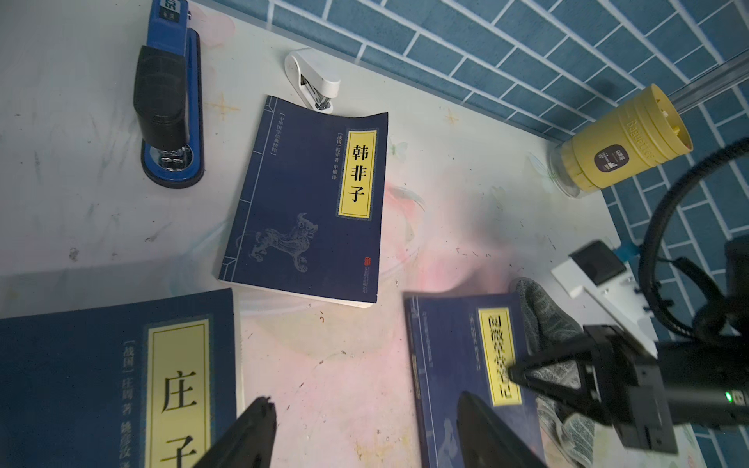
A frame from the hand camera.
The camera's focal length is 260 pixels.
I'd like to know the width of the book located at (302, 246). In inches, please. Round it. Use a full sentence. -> To fit around the book located at (302, 246), the fingers should spread 5 inches.
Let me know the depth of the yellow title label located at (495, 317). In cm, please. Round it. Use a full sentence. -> The camera is separated from the yellow title label located at (495, 317) by 28 centimetres.
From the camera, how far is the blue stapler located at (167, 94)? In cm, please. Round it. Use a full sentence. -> The camera sees the blue stapler located at (167, 94) at a depth of 17 centimetres.
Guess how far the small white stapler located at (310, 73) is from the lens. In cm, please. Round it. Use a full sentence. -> The z-distance from the camera to the small white stapler located at (310, 73) is 27 centimetres.
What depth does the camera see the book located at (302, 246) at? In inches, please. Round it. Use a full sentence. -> Relative to the camera, the book located at (302, 246) sits at a depth of 9 inches.
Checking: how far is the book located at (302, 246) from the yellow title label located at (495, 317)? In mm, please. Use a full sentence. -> The 3D distance between the book located at (302, 246) and the yellow title label located at (495, 317) comes to 214 millimetres.
